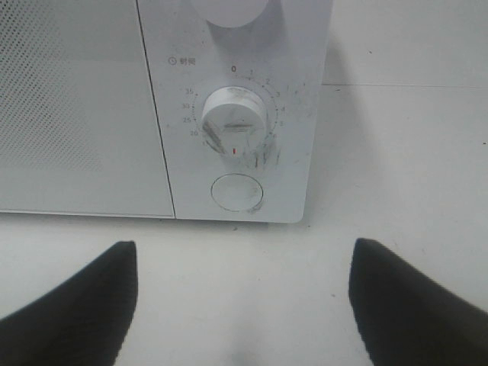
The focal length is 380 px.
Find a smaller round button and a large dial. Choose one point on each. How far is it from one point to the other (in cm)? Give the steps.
Smaller round button: at (236, 192), depth ≈ 25.8 cm
Large dial: at (234, 116), depth ≈ 20.0 cm
Offset in the image plane ≈ 4.4 cm
Depth offset = 25.8 − 20.0 = 5.8 cm
Total distance = √(offset in the image plane² + depth offset²) = √(4.4² + 5.8²) = 7.3 cm
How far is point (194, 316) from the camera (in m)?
0.24
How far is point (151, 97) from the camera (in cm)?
21.6
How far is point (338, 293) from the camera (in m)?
0.25
